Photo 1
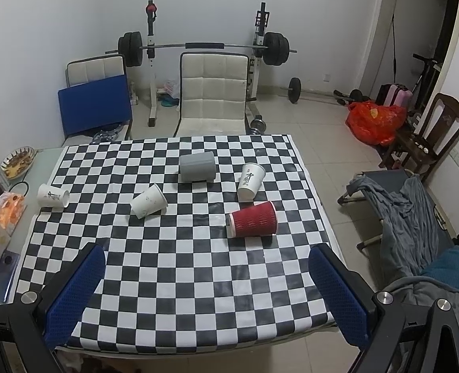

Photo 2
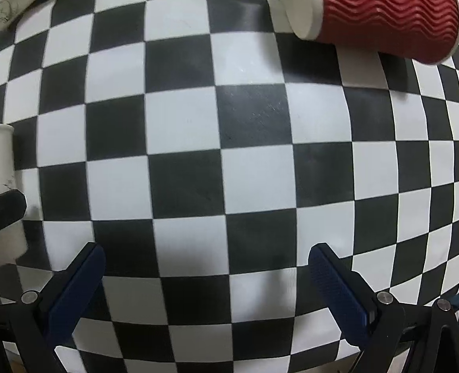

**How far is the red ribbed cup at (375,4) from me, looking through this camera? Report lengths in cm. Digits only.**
8

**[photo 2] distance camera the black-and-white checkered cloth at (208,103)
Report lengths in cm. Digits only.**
13

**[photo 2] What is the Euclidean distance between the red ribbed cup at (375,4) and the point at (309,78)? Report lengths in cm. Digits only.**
7

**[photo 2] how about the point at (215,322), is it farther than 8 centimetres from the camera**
yes

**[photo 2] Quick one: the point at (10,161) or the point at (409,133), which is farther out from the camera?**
point at (409,133)

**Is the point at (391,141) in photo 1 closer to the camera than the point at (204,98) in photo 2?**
no

